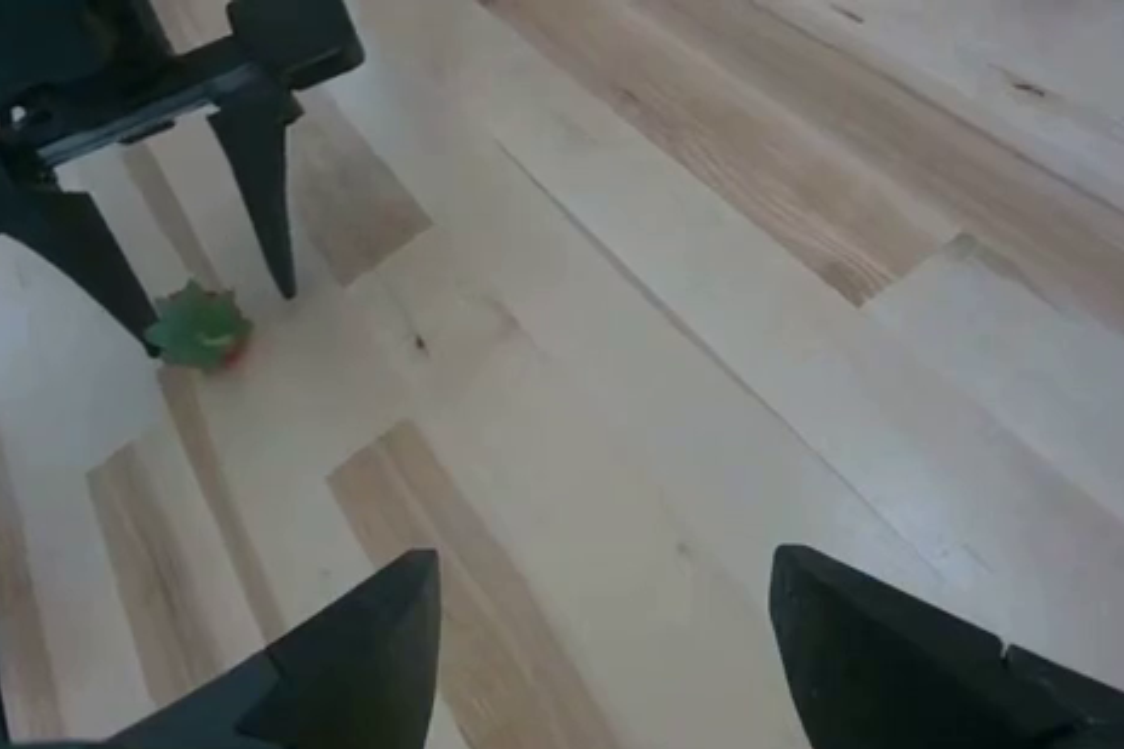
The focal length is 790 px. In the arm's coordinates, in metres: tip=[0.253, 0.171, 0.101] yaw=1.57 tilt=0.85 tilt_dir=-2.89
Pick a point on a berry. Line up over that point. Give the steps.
Berry: pixel (197, 328)
Where the gripper would land: (698, 700)
Error right in the image ≈ -0.186 m
Error up in the image ≈ 0.150 m
Image right, in the arm's axes = (cos(yaw), sin(yaw)) = (cos(1.57), sin(1.57)) = (0.001, 1.000)
Image up, in the arm's axes = (-sin(yaw), cos(yaw)) = (-1.000, 0.001)
Move = error right * image right + error up * image up = -0.186 * (0.001, 1.000) + 0.150 * (-1.000, 0.001) = (-0.150, -0.186) m
New position = tip + move = (0.253, 0.171) + (-0.150, -0.186) = (0.103, -0.015) m
Length of the move = sqrt((-0.150)^2 + (-0.186)^2) = 0.239 m
Lined up before moving (within 0.02 m)? 0.239 >= 0.02, so no
